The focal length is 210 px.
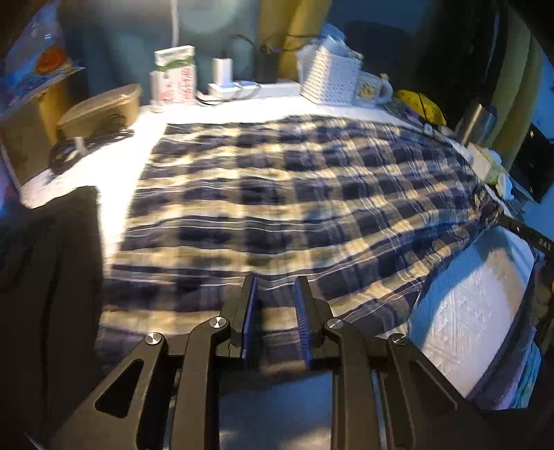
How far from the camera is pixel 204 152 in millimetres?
208

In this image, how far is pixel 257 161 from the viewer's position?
0.665ft

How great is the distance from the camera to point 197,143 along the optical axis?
0.715ft

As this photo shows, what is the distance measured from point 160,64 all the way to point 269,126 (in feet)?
0.777

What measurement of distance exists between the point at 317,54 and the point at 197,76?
0.803ft

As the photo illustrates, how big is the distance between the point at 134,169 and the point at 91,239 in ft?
0.353

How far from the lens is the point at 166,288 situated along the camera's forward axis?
11.9cm

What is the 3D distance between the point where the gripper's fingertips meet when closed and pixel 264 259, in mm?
21

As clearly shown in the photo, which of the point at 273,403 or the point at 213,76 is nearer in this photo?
the point at 273,403

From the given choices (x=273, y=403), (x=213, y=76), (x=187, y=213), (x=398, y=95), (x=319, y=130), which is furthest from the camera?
(x=398, y=95)

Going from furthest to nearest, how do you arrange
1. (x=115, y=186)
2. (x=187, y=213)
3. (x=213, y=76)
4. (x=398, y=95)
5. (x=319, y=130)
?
(x=398, y=95), (x=213, y=76), (x=319, y=130), (x=115, y=186), (x=187, y=213)

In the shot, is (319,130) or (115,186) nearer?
(115,186)

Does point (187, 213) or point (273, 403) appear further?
point (187, 213)

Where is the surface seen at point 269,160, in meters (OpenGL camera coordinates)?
(-0.006, 0.068, -0.205)

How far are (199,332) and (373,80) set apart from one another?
1.749 feet

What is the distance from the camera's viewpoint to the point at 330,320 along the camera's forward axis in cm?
8.1

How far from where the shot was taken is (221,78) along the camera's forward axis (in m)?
0.333

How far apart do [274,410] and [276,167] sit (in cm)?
19.8

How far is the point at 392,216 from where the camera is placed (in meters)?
0.172

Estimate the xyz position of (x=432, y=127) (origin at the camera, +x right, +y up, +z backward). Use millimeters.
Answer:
(435, 283, -418)

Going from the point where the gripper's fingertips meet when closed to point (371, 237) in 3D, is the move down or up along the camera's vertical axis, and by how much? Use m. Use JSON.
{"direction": "up", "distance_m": 0.028}

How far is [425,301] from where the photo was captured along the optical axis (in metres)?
0.138

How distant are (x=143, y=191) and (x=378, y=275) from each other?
0.698 feet

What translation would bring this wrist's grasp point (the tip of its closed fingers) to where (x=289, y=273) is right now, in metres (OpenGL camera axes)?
(0.010, 0.006, -0.010)

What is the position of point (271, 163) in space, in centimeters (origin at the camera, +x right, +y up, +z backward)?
(-0.3, 6.5, -20.3)

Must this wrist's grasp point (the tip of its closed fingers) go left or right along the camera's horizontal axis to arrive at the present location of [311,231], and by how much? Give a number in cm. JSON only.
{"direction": "right", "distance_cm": 2.8}

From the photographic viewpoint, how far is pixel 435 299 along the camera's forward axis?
0.465 feet
